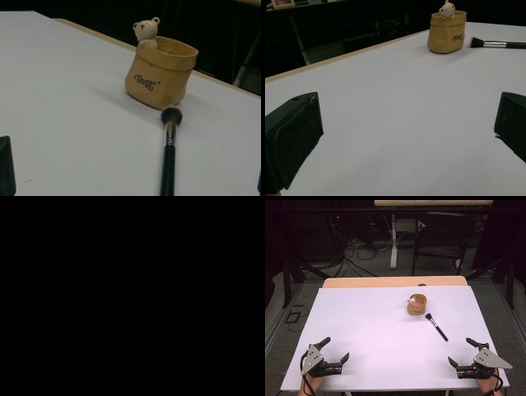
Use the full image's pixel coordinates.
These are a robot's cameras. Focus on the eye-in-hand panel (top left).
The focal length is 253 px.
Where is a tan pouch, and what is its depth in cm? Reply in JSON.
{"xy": [163, 72], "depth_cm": 30.9}
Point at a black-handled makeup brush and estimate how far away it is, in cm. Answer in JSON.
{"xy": [168, 165], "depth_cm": 23.0}
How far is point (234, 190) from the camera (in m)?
0.234
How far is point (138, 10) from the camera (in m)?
1.704
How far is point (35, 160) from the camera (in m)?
0.224
